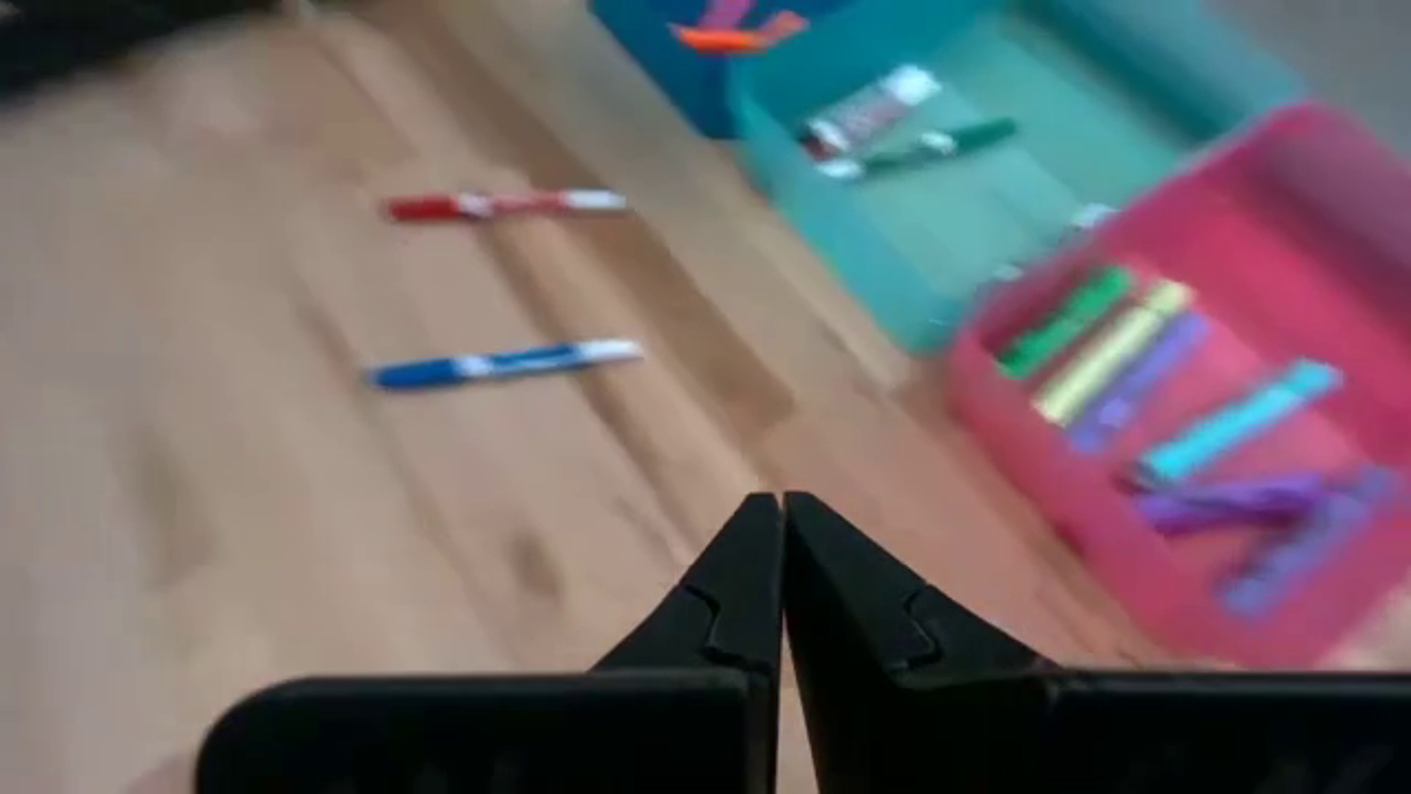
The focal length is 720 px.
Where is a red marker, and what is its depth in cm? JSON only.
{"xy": [453, 206], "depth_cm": 42.1}
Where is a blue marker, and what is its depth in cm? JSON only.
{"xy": [453, 371], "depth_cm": 36.9}
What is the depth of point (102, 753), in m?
0.301
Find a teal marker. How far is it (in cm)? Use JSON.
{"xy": [1310, 378], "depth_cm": 36.3}
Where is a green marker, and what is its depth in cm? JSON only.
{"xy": [1030, 351], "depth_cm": 36.8}
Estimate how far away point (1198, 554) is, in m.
0.338
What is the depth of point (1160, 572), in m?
0.301
